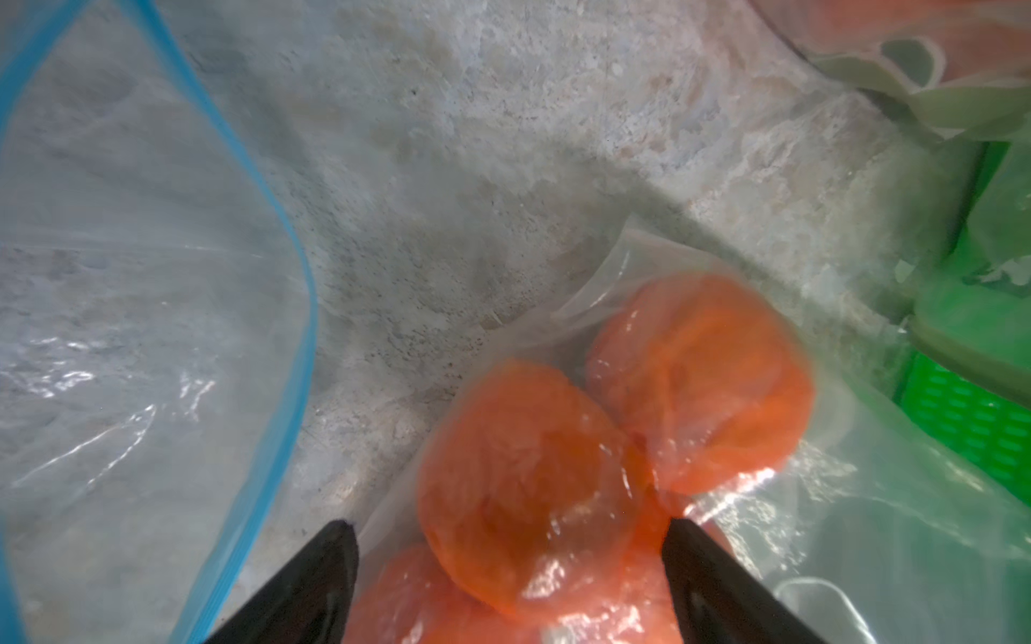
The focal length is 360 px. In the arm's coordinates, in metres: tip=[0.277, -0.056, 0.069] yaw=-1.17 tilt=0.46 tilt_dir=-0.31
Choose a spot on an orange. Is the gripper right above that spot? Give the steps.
Orange: pixel (556, 506)
Going straight down, the gripper lands at: (507, 526)
Gap right in the picture ≈ 0.014 m
Gap up in the picture ≈ 0.004 m
Picture right, in the arm's axes = (cos(yaw), sin(yaw)) = (cos(-1.17), sin(-1.17)) = (0.390, -0.921)
Picture up, in the arm's axes = (-sin(yaw), cos(yaw)) = (0.921, 0.390)
Move = gap right × picture right + gap up × picture up = 0.014 × (0.390, -0.921) + 0.004 × (0.921, 0.390) = (0.009, -0.011) m
Goal = tip + move = (0.277, -0.056) + (0.009, -0.011) = (0.286, -0.067) m
Length of the move = √(0.009² + (-0.011)²) = 0.014 m
Lined up (within 0.02 m)? 0.014 < 0.02, so yes
